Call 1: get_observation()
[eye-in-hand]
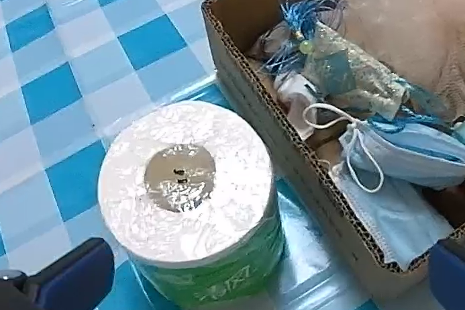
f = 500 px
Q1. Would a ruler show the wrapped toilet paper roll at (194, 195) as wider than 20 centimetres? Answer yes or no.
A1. No.

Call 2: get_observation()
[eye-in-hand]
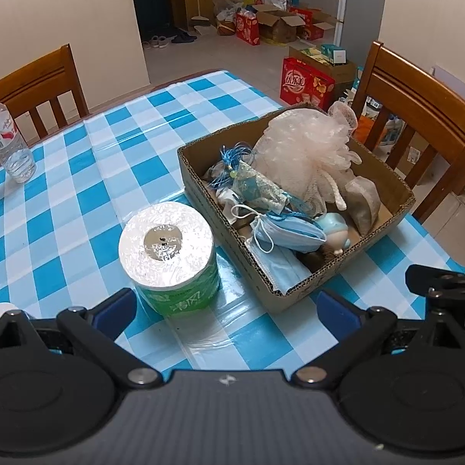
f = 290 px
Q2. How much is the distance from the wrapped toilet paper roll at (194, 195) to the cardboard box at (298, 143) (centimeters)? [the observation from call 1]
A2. About 7.7 centimetres.

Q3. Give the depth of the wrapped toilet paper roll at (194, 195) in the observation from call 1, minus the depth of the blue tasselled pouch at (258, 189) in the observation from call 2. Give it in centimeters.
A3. -8.6 centimetres.

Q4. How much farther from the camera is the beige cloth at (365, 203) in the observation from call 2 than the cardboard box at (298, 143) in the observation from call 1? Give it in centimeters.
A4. 5.1 centimetres.

